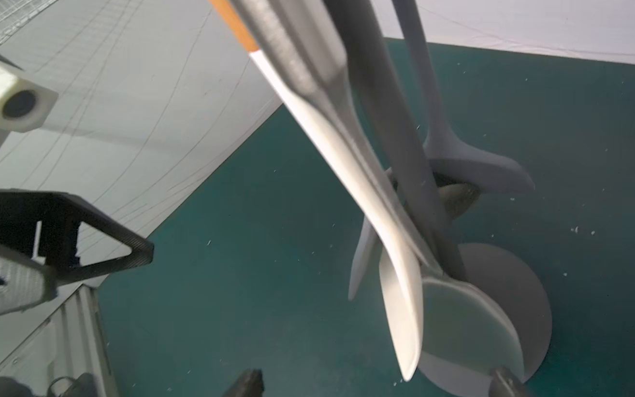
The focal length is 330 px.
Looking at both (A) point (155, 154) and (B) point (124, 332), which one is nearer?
(B) point (124, 332)

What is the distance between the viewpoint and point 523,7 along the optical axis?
44.2 cm

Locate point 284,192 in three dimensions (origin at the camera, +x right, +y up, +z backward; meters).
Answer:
(-0.049, 0.009, -0.562)

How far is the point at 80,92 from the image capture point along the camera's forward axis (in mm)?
587

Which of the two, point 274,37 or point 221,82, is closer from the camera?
point 274,37

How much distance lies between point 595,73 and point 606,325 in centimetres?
32.6

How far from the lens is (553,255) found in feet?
0.946

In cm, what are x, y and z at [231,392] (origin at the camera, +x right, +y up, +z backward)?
(-2.0, -4.5, -8.5)

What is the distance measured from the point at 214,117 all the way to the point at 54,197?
0.474 meters

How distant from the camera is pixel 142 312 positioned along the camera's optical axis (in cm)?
56.0

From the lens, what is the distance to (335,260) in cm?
42.5

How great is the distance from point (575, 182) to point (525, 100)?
0.154 meters

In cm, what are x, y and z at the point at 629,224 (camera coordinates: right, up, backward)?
(29.9, -2.3, -26.7)

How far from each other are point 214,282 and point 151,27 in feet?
1.364

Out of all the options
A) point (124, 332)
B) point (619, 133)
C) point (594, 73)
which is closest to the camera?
point (619, 133)

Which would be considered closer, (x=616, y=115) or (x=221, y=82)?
(x=616, y=115)

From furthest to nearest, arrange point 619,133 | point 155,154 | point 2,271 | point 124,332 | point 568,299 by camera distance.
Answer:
point 155,154 > point 124,332 > point 619,133 > point 568,299 > point 2,271

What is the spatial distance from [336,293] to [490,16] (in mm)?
469

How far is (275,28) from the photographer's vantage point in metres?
0.086

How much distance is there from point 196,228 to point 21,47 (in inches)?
12.94

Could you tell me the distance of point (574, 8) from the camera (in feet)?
1.282

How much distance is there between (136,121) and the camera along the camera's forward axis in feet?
2.097

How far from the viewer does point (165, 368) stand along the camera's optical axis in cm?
46.3
